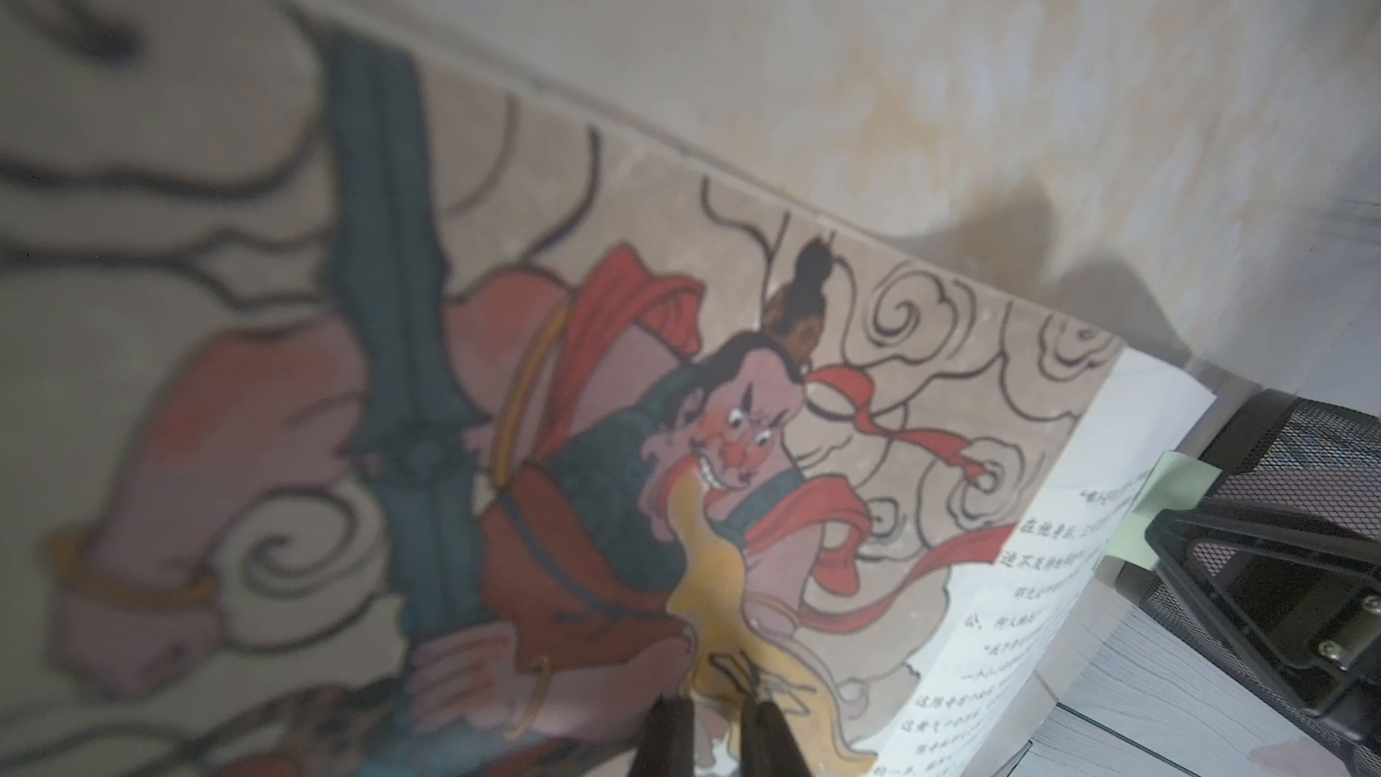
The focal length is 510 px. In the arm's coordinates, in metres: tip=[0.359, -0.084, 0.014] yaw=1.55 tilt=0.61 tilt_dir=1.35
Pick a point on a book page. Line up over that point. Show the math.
Book page: pixel (930, 764)
Spot straight below the gripper: (696, 704)
Offset right in the image ≈ 0.072 m
Offset up in the image ≈ -0.075 m
Image right, in the arm's axes = (cos(yaw), sin(yaw)) = (cos(1.55), sin(1.55)) = (0.021, 1.000)
Image up, in the arm's axes = (-sin(yaw), cos(yaw)) = (-1.000, 0.021)
Move = offset right · image right + offset up · image up = 0.072 · (0.021, 1.000) + (-0.075) · (-1.000, 0.021) = (0.077, 0.070) m
New position = tip + move = (0.359, -0.084) + (0.077, 0.070) = (0.436, -0.014) m
Length of the move = √(0.077² + 0.070²) = 0.104 m
Lined up to begin with (within 0.02 m)? 0.104 ≥ 0.02, so no
